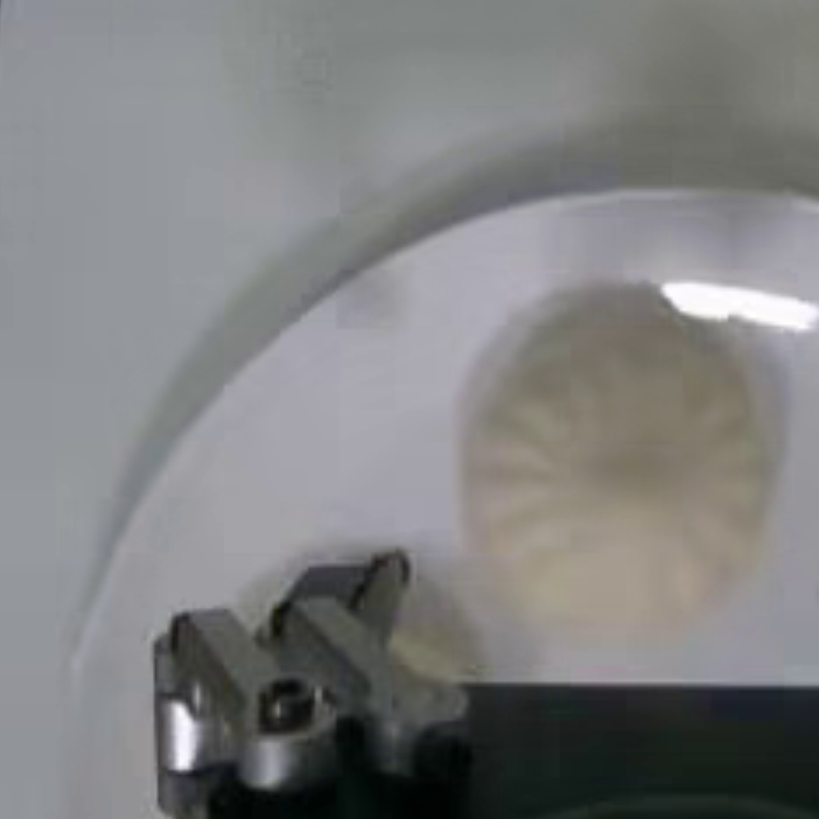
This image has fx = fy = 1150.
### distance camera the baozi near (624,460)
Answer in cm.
approximately 31.3 cm

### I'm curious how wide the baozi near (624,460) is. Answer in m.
approximately 0.087 m

